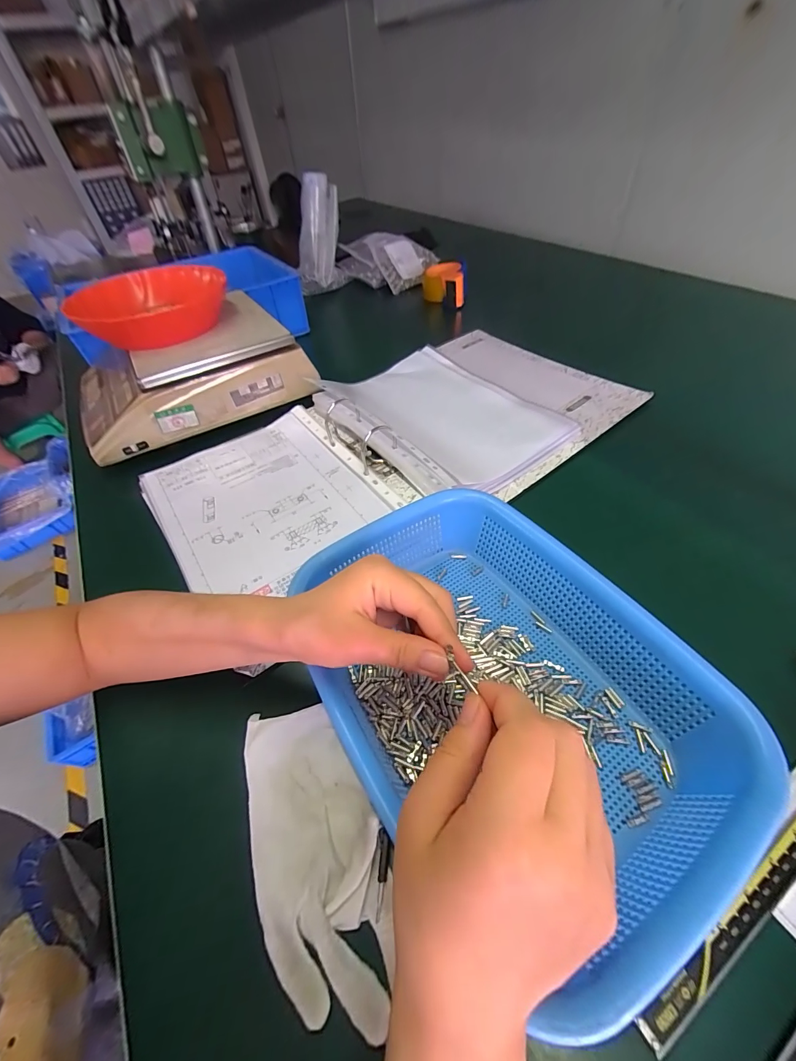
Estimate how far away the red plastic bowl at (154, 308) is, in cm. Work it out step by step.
Edge pixels: (61, 313), (226, 282)
True size ~ 23.0 cm
Size in the image = sqrt((226 - 61)**2 + (313 - 282)**2) = 168 px
Focal length ~ 380 px
Depth = focal length * true size / size in the image = 380 * 23.0 / 168 = 52.0 cm
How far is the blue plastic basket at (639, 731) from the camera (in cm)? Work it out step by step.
Edge pixels: (361, 527), (679, 975)
True size ~ 40.2 cm
Size in the image = sqrt((679 - 361)**2 + (975 - 527)**2) = 549 px
Depth = focal length * true size / size in the image = 380 * 40.2 / 549 = 27.8 cm
